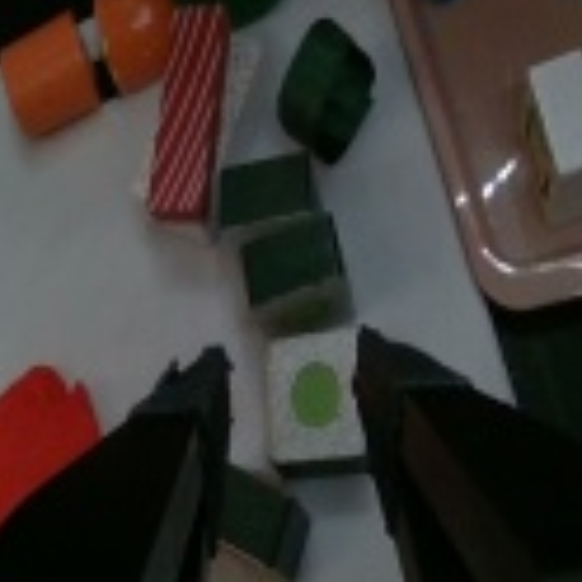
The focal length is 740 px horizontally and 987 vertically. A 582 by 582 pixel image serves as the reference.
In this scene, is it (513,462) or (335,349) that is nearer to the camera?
(513,462)

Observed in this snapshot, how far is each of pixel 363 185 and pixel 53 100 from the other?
15.2 cm

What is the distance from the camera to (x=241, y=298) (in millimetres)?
316

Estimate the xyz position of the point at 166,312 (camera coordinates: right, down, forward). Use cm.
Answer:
(-5.5, 0.7, 32.1)

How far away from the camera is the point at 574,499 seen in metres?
0.085

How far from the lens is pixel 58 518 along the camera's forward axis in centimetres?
8.4

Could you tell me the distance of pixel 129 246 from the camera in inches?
13.23

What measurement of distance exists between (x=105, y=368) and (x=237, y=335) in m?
0.060

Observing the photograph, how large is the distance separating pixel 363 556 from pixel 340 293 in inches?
2.92

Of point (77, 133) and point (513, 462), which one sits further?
point (77, 133)

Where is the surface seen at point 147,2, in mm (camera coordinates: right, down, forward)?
(-68, -102, 344)

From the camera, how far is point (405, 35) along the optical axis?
0.330 meters

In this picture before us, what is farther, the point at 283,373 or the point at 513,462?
the point at 283,373

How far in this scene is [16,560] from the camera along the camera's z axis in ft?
0.251

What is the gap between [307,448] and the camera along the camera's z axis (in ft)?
0.892

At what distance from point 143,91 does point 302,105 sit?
102 mm

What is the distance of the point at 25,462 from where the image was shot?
30.8cm
